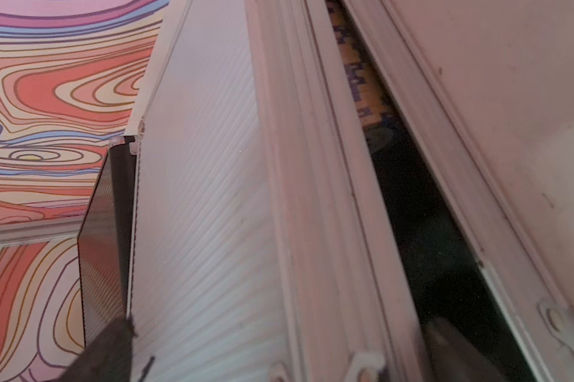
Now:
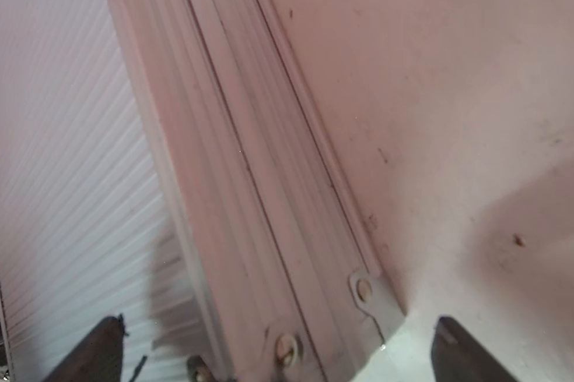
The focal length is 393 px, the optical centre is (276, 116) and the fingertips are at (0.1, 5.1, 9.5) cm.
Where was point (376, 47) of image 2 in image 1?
[534, 99]
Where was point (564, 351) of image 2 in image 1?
out of view
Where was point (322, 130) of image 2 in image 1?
[490, 172]
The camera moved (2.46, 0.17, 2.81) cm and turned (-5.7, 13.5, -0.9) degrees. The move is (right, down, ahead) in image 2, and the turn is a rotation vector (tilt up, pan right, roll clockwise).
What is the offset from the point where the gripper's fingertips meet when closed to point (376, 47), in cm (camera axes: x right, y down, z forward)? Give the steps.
Match in image 1: (534, 99)
Lens distortion: small
Corrected for the turn = (534, 99) rotated by (5.7, -13.5, 0.9) degrees = (419, 66)
Disparity in x = 419 - 376 = 43 px
Pixels from centre = 419 - 276 = 143 px
Depth = (focal length * move right - pixels from centre * move ahead) / disparity = (393 * 2.46 - 143 * 2.81) / 43 = (966.78 - 401.83) / 43 = 564.95 / 43 = 13.1 cm
Right of the camera = (x - centre x) * depth / focal length = (376 - 276) * 13.1 / 393 = 3.3 cm
Down from the camera = (y - centre y) * depth / focal length = (47 - 116) * 13.1 / 393 = -2.3 cm
From the fingertips = (right, down, depth) - fingertips = (3.3, -2.3, 13.1) - (0.1, 5.1, 9.5) = (3.2, -7.4, 3.6) cm
Is that point where the fingertips would close? no
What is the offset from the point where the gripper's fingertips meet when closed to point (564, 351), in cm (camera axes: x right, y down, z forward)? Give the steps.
Match in image 1: out of view, so can't triangulate
Estimated depth ~ 9.6 cm
Right of the camera ~ 7.1 cm
Down from the camera ~ 5.4 cm
From the fingertips = (right, down, depth) - fingertips = (7.1, 5.4, 9.6) - (0.1, 5.1, 9.5) = (7.0, 0.3, 0.1) cm
Is that point where the fingertips would close? no
